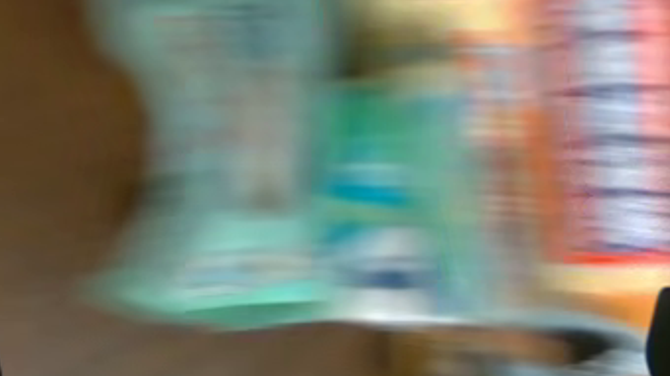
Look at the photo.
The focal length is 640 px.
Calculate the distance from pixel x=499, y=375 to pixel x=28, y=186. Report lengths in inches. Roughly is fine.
Pixel x=28, y=186 lies at a distance from pixel x=499, y=375 of about 7 in.

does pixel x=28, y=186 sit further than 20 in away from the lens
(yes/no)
No

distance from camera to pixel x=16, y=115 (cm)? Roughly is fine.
The distance from the camera to pixel x=16, y=115 is 20 cm.

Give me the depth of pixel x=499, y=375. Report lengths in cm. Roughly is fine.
Pixel x=499, y=375 has a depth from the camera of 25 cm.

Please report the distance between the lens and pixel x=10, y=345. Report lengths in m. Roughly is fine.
Pixel x=10, y=345 sits 0.20 m from the camera.

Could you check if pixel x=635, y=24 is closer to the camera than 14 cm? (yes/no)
No

